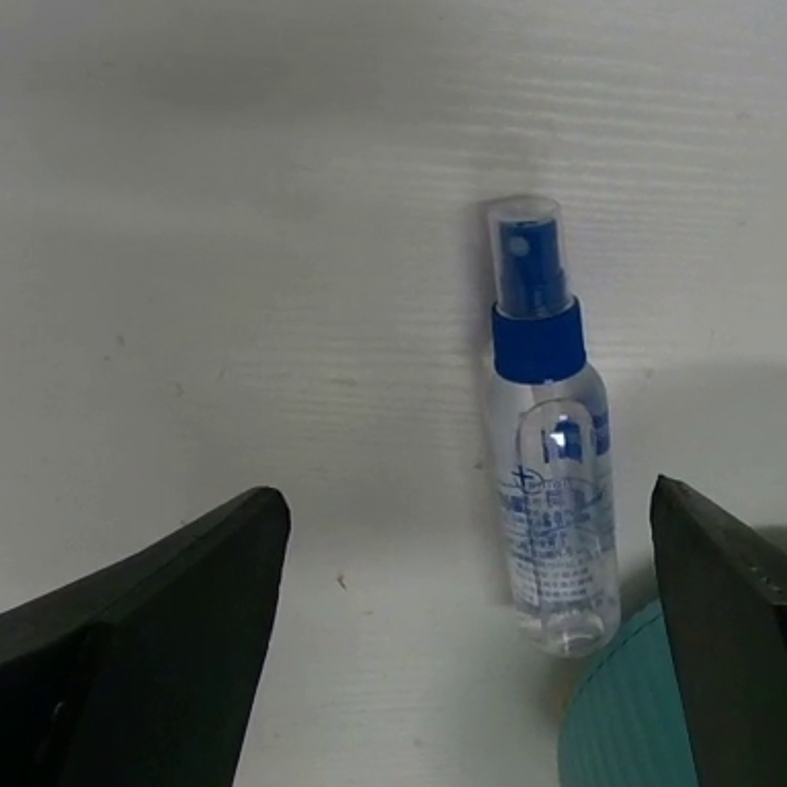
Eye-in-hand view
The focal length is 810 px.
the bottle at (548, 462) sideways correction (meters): right 0.019
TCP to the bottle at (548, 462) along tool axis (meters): 0.041
